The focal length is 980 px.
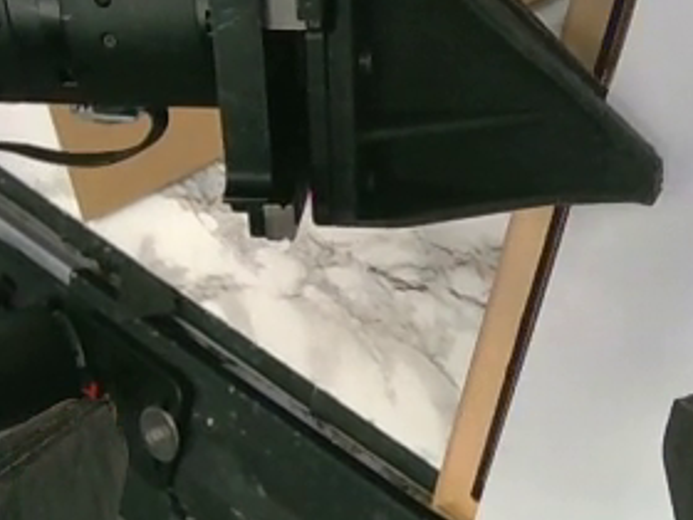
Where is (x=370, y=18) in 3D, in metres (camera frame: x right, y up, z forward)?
(0.006, 0.053, 0.217)

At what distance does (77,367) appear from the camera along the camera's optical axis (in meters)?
0.536

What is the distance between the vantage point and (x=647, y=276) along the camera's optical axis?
0.318 m

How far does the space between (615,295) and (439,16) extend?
14.5cm

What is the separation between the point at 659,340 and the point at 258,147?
0.172m

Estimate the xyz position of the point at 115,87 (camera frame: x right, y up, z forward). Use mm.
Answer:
(-51, 38, 221)

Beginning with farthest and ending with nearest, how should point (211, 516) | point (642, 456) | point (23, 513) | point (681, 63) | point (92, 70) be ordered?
1. point (211, 516)
2. point (642, 456)
3. point (681, 63)
4. point (92, 70)
5. point (23, 513)

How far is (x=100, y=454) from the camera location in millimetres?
141

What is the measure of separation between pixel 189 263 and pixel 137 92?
0.879ft

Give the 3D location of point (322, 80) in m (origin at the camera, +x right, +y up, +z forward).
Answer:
(-0.005, 0.039, 0.213)

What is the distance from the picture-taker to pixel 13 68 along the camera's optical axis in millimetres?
219

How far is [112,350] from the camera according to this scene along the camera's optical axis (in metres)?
0.526

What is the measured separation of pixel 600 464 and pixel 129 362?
0.274 m

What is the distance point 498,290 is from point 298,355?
0.436 ft

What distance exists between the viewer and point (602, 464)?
1.100 feet

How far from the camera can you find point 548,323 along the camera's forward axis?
340 mm

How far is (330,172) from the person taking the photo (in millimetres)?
225

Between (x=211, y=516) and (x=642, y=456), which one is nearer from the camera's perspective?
(x=642, y=456)

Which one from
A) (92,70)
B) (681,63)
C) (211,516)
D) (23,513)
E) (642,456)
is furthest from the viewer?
(211,516)

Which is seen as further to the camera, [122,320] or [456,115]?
[122,320]

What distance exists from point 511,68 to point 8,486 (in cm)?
15.3

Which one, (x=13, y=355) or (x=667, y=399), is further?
(x=13, y=355)

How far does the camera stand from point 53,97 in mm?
228
